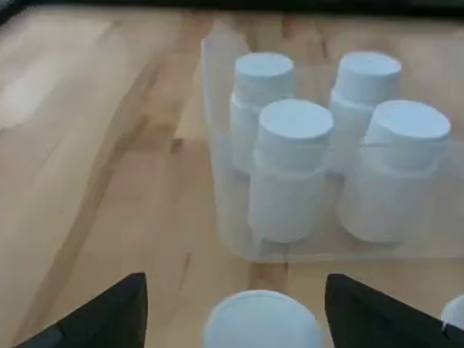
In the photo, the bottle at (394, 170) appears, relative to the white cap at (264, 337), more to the right.
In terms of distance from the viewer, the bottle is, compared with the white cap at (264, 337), farther.
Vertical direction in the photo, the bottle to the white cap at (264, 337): down.
